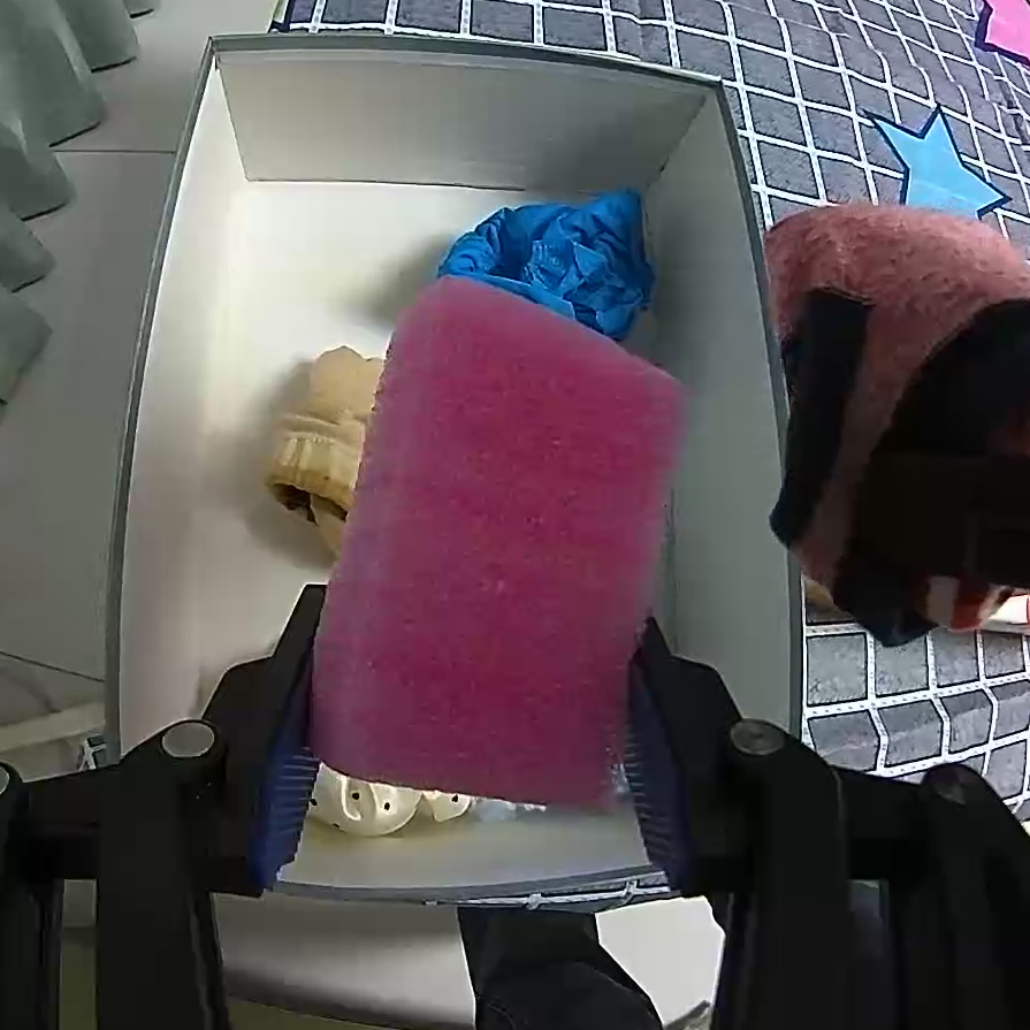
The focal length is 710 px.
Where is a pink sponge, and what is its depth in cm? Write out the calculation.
Location: (504, 549)
Opposite edges: (347, 516), (654, 578)
Size in the image = sqrt((654 - 347)^2 + (578 - 516)^2) = 313 px
Real size: about 4.4 cm
Depth = focal length * real size / size in the image = 710 * 4.4 / 313 = 10.0 cm
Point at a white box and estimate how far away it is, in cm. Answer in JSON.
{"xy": [474, 124], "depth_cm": 28.3}
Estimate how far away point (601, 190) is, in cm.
32.8
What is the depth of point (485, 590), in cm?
8.9
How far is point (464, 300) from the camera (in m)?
0.098
